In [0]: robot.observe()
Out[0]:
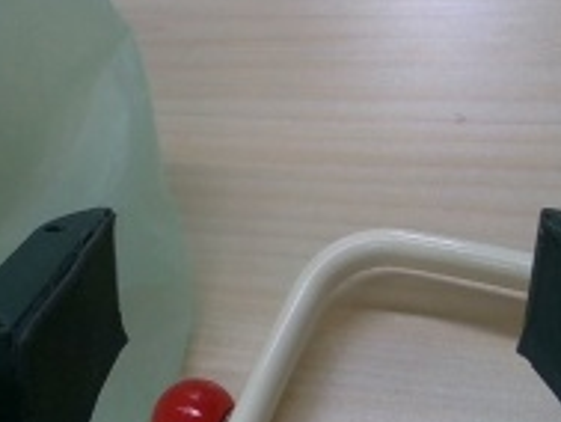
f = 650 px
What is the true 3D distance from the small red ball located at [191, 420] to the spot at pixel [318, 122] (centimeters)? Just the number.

12.9

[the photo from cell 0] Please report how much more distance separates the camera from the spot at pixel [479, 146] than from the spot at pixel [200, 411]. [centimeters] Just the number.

5.5

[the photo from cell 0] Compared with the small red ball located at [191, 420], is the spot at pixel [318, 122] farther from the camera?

Yes

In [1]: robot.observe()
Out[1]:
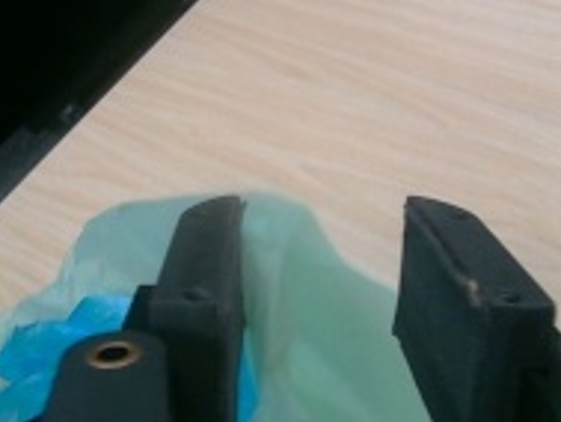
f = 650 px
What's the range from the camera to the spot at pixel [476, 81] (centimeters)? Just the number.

33.8

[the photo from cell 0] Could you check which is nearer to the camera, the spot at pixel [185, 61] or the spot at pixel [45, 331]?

spot at pixel [45, 331]

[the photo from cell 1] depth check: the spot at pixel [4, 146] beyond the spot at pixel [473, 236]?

Yes

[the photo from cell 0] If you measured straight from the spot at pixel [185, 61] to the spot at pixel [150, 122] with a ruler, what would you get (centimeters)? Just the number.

10.7

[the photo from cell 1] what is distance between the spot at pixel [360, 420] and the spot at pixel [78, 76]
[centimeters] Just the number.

120.7

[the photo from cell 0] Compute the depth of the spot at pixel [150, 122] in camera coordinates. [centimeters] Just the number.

20.1

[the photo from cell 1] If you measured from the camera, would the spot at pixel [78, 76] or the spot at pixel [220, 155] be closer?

spot at pixel [220, 155]

